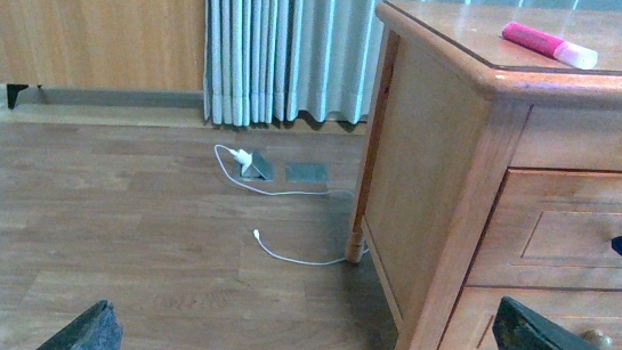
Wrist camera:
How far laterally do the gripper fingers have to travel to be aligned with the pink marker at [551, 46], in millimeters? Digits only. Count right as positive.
+261
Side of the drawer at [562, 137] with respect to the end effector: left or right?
right
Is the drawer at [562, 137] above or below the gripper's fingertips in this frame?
above
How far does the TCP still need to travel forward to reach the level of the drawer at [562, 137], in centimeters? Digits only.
32.4
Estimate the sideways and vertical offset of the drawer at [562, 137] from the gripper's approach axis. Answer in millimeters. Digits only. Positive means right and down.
+273, +65
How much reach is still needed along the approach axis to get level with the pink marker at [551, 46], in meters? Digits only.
0.361
